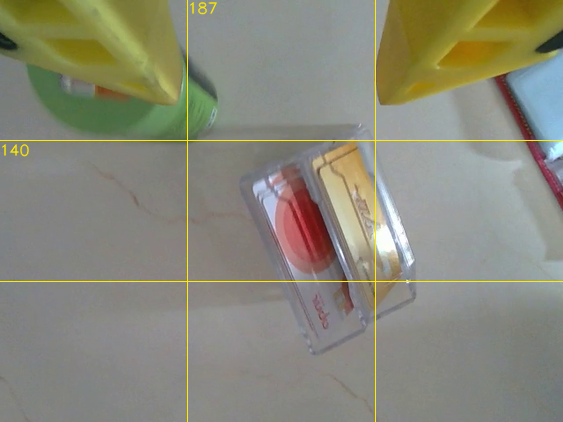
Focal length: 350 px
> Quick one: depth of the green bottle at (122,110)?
~125 millimetres
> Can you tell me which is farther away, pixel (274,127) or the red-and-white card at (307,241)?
Pixel (274,127)
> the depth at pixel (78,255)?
~237 millimetres
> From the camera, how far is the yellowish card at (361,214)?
~202 millimetres
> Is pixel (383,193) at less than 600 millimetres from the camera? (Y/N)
Y
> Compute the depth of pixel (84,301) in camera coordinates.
~242 millimetres
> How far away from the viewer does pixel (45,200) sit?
~231 millimetres
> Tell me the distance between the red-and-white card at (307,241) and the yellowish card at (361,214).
~40 millimetres
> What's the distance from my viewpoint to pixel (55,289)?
~241 millimetres
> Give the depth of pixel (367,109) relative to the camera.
~223 millimetres
